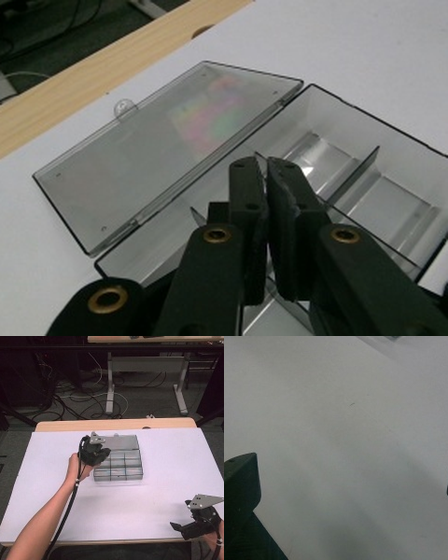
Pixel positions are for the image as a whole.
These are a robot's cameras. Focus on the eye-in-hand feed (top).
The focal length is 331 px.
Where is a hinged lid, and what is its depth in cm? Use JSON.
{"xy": [167, 143], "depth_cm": 26.4}
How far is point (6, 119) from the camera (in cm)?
32.8
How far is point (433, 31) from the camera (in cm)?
33.2
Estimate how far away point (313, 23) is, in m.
0.350
